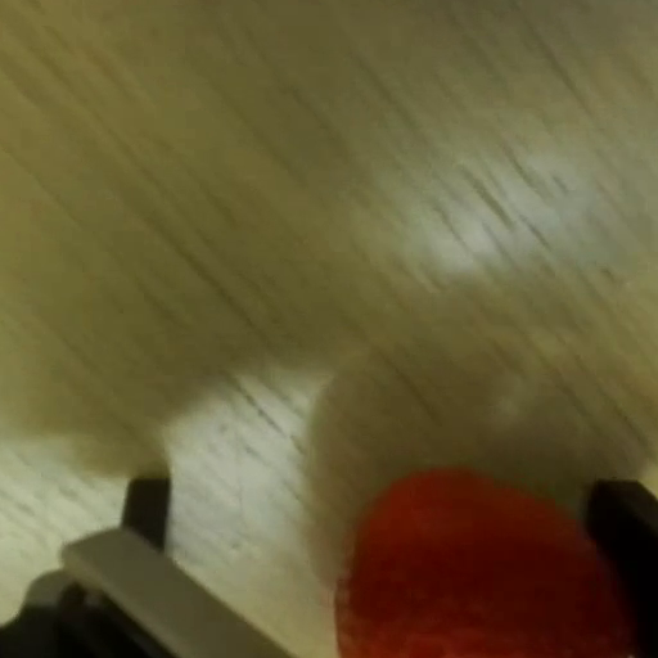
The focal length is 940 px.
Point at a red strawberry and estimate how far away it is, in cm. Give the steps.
Position in the image: (482, 614)
Edge pixels: (336, 595), (625, 608)
Size in the image = sqrt((625 - 336)^2 + (608 - 595)^2) = 289 px
True size: about 4.3 cm
Distance from the camera = focal length * true size / size in the image = 940 * 4.3 / 289 = 14.0 cm
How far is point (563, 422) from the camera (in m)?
0.158
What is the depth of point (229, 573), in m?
0.169
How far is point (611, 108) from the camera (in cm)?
13.7
